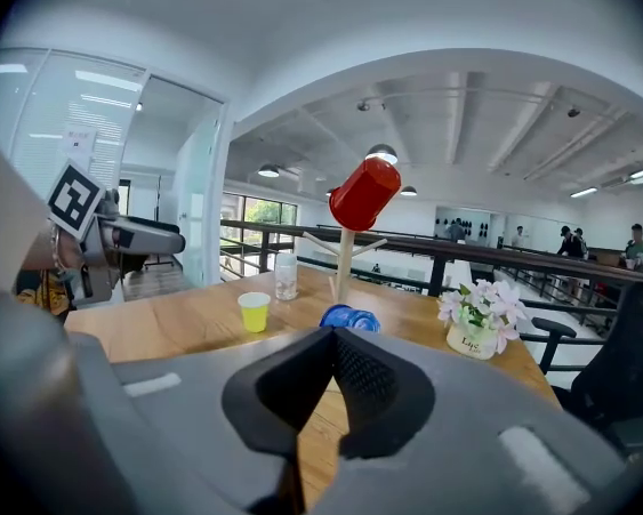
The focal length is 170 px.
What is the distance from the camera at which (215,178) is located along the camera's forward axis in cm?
158.7

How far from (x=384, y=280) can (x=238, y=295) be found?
0.74 metres

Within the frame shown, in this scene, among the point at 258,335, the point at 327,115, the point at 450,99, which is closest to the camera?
the point at 258,335

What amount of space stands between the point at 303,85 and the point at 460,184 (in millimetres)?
5836

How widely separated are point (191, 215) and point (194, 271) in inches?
27.85

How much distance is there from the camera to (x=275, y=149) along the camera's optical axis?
462.3cm

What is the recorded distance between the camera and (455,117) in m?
2.26

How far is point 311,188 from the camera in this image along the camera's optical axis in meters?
4.86

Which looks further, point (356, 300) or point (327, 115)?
point (327, 115)

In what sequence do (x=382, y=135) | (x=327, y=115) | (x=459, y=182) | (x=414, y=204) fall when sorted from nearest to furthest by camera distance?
(x=327, y=115) → (x=382, y=135) → (x=459, y=182) → (x=414, y=204)

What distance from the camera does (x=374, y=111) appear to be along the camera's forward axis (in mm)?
2741

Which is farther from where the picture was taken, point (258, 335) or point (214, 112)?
point (214, 112)

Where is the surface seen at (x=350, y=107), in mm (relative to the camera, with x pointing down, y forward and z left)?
(-3031, 2737, -538)

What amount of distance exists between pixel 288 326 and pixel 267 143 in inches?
213.46

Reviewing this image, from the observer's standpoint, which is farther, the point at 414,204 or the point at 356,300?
the point at 414,204

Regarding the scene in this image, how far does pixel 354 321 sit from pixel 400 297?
514mm

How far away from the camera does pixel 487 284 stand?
0.29 m

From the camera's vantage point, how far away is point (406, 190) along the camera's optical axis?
4.58 m

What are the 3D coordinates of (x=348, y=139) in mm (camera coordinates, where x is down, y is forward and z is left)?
(-3201, 4037, -714)

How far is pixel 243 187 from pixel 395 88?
4434 millimetres

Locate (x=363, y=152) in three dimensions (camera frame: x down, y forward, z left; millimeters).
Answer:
(-3239, 4648, -1278)

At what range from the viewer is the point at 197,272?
1.92 meters

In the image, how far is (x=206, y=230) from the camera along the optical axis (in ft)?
5.46
